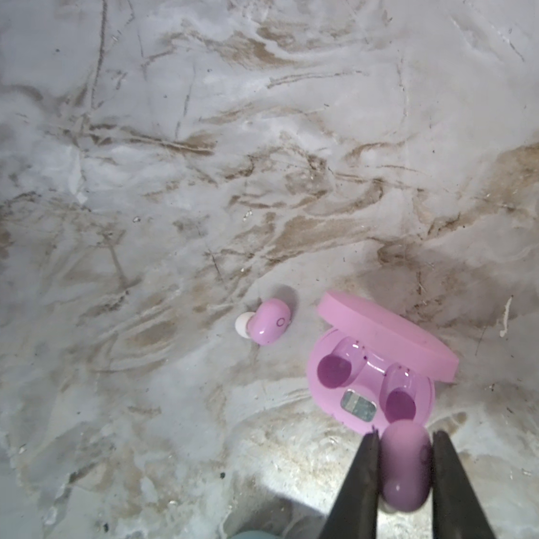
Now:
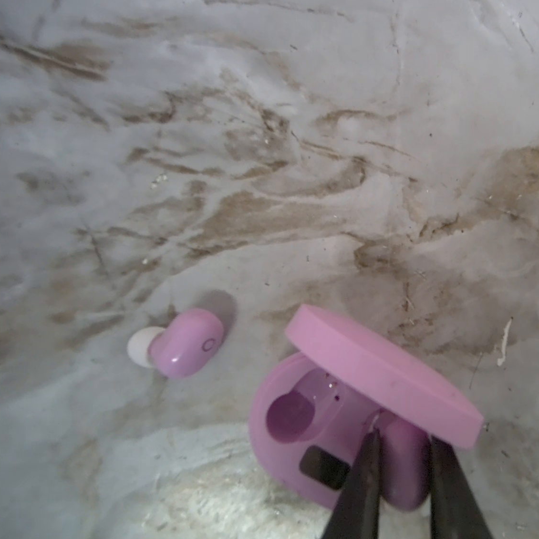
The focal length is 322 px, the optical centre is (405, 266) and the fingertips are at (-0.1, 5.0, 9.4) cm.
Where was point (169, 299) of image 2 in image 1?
[257, 294]
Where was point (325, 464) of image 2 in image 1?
[359, 405]
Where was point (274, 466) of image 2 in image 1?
[325, 404]
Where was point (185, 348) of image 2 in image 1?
[267, 324]
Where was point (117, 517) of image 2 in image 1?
[236, 435]
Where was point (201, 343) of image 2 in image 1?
[275, 320]
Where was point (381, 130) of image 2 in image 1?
[394, 155]
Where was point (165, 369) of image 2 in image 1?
[257, 339]
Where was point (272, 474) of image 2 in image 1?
[326, 412]
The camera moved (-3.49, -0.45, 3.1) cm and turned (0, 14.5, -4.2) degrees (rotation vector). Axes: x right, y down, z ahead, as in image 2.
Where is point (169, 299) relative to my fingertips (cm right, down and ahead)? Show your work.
In image 1: (257, 294)
Lens distortion: small, but non-square pixels can throw off triangulation
Estimated depth ≈ 11.3 cm
Right of the camera = (x − centre x) × depth ÷ focal length = (169 − 405) × 11.3 ÷ 322 = -8.3 cm
Down from the camera = (y − centre y) × depth ÷ focal length = (299 − 266) × 11.3 ÷ 322 = 1.2 cm
Offset = (right, down, depth) − fingertips = (-8.3, 1.2, 11.3) − (-0.1, 5.0, 9.4) = (-8.2, -3.8, 1.9) cm
Would closing now pinch that exact spot? no
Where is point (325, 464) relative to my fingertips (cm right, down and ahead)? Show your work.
In image 1: (359, 405)
Lens distortion: small
Without the rotation = (359, 405) rotated by (0, -14.5, 4.2) degrees = (260, 409)
Disparity in x = 260 − 325 = -65 px
Pixels from centre = 260 − 405 = -145 px
Depth = (focal length × move right − pixels from centre × move ahead) ÷ disparity = (322 × (-3.49) − (-145) × 3.1) ÷ (-65) = (-1123.78 − (-449.5)) ÷ (-65) = -674.28 ÷ (-65) = 10.4 cm
Right of the camera ≈ -2.5 cm
Down from the camera ≈ 6.0 cm
Offset = (right, down, depth) − fingertips = (-2.5, 6.0, 10.4) − (-0.1, 5.0, 9.4) = (-2.4, 1.0, 1.0) cm
Would closing now pinch that exact spot? maybe
